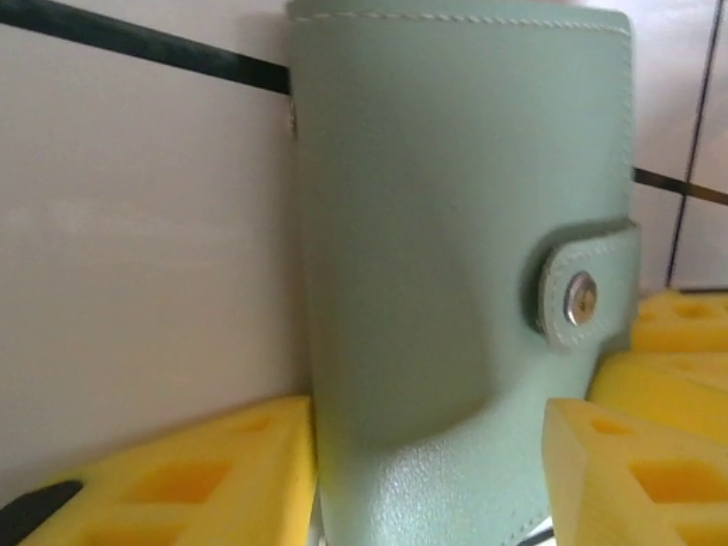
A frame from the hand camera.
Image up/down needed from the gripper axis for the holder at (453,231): Up
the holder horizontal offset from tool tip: 3 mm to the right
